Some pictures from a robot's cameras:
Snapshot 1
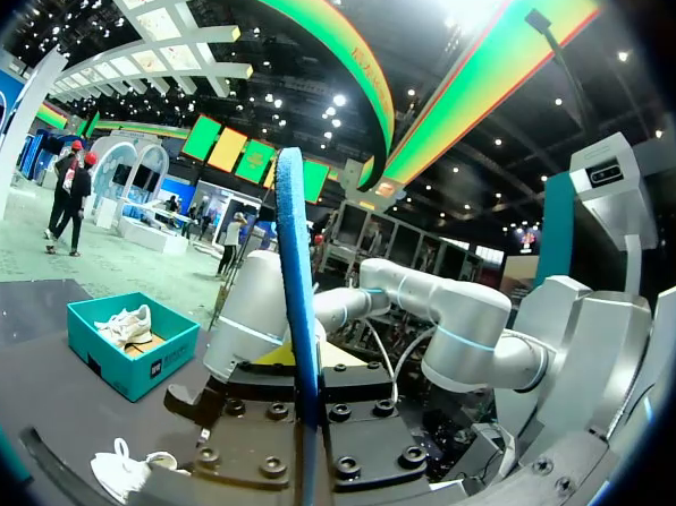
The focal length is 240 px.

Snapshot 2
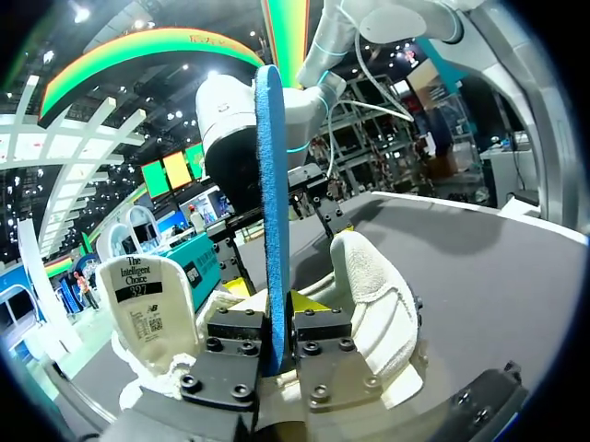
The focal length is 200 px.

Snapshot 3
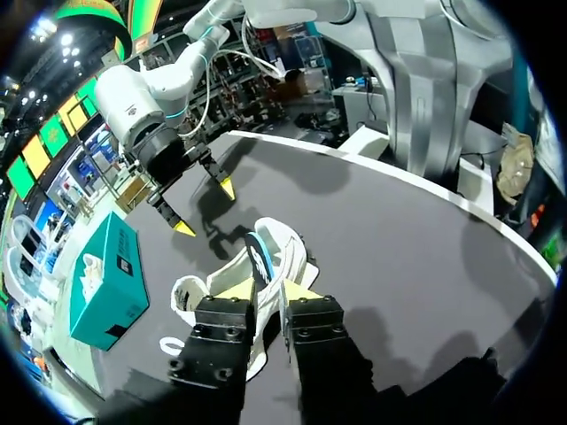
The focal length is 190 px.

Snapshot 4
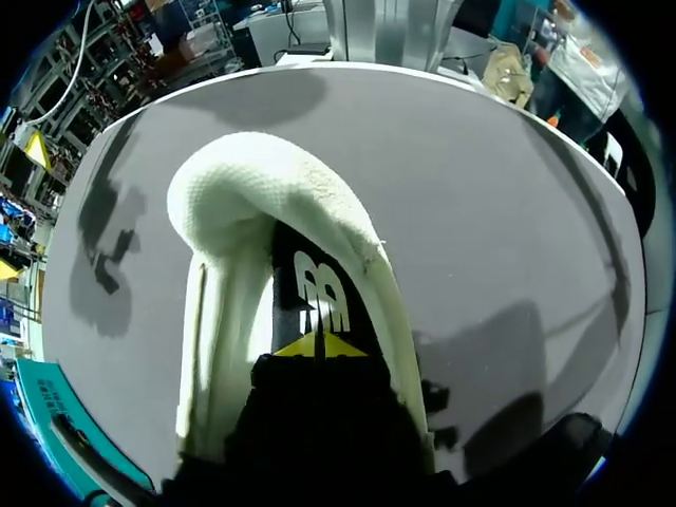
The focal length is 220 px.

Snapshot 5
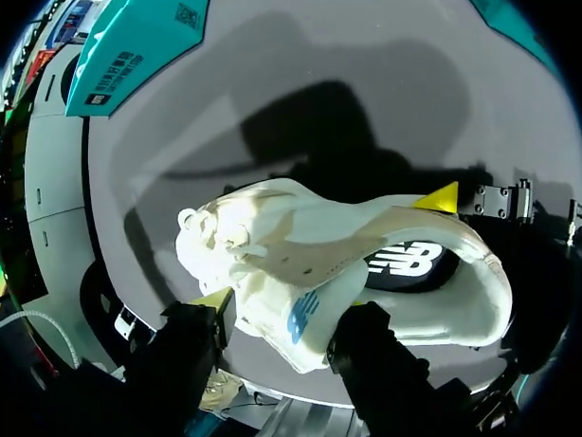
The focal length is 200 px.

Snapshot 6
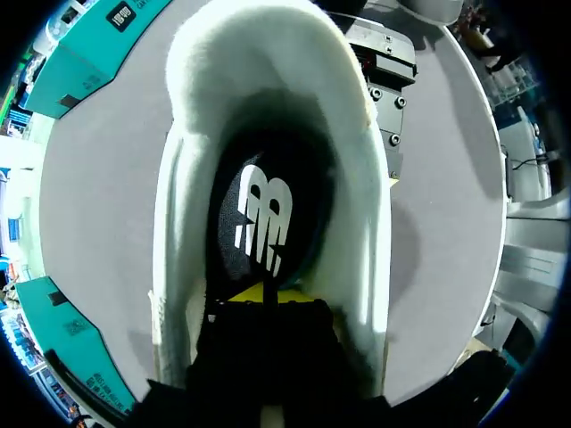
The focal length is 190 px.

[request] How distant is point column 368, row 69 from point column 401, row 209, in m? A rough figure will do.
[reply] 0.1 m
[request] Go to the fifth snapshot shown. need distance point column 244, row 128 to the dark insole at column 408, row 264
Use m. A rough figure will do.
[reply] 0.2 m
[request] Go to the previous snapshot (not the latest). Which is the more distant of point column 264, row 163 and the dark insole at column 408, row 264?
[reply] point column 264, row 163
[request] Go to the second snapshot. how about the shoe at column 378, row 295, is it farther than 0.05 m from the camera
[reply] yes
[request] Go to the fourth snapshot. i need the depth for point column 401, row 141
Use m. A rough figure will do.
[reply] 0.2 m
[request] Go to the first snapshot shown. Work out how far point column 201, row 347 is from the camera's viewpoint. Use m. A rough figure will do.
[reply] 0.8 m
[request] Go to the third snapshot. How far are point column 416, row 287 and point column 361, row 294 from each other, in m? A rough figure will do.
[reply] 0.1 m
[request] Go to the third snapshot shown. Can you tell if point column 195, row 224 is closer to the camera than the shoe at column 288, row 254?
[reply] no
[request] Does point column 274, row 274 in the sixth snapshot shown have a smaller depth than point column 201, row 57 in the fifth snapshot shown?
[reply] yes
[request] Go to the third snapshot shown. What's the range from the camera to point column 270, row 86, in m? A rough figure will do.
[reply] 2.3 m
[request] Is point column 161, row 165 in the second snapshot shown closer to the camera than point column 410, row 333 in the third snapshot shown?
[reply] no
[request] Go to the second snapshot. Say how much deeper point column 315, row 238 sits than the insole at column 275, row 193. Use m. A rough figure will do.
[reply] 0.5 m
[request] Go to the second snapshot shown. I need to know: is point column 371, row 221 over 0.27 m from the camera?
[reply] yes
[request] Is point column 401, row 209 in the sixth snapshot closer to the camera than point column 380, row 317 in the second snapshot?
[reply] no
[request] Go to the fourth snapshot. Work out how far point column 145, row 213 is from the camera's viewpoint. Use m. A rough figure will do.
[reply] 0.2 m
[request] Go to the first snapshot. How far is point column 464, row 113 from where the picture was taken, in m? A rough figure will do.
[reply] 3.5 m
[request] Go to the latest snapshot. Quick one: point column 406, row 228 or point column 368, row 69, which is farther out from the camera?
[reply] point column 406, row 228
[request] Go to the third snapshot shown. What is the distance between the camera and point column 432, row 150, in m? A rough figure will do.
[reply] 0.5 m
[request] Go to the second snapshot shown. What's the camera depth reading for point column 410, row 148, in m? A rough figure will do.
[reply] 2.2 m
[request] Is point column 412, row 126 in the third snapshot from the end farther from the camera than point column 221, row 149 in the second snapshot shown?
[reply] yes
